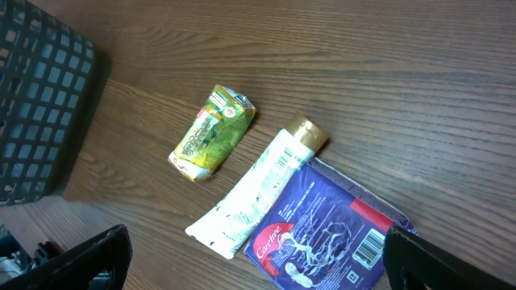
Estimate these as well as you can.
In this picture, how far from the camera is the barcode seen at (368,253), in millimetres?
232 mm

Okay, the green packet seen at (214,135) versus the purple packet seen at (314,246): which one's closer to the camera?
The purple packet

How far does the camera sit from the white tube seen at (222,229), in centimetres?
31.7 cm

